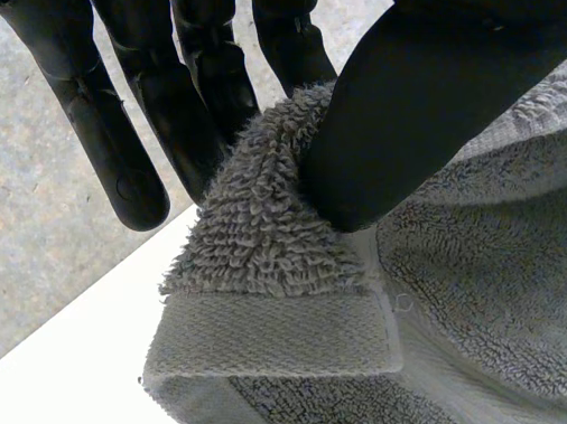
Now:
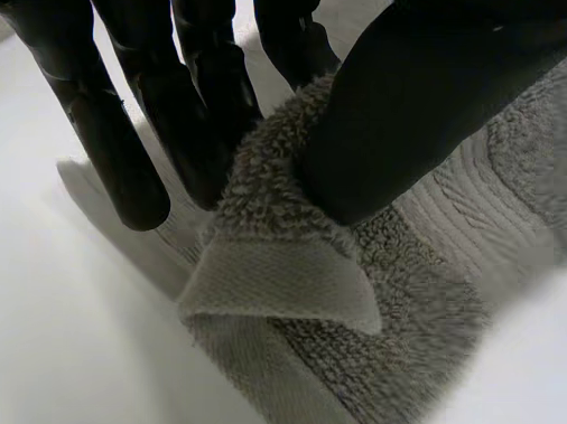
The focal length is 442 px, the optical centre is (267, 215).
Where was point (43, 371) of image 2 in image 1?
out of view
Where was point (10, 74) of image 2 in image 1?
[159, 270]
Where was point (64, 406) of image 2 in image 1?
out of view
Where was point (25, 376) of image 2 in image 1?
out of view
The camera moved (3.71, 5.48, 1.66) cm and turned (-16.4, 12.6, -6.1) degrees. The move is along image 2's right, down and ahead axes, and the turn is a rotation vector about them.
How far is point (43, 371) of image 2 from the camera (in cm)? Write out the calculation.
Same point in image 1: out of view, so can't triangulate
Depth ≈ 26.6 cm
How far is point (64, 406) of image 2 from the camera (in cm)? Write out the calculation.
Same point in image 1: out of view, so can't triangulate
Depth ≈ 25.3 cm
